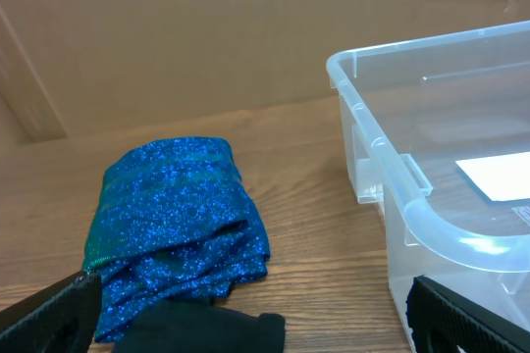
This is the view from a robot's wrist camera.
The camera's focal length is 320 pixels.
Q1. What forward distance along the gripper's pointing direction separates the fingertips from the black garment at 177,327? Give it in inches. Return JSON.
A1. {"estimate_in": 3.3}

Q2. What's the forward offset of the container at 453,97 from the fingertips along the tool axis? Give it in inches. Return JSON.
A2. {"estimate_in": 10.6}

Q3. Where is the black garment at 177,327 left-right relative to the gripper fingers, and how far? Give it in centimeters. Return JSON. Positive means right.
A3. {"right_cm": -5.3}

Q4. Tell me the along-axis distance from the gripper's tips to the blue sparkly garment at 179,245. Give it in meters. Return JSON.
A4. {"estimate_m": 0.142}

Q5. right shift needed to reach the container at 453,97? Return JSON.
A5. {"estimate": true}

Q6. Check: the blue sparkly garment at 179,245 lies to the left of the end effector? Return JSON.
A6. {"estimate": true}

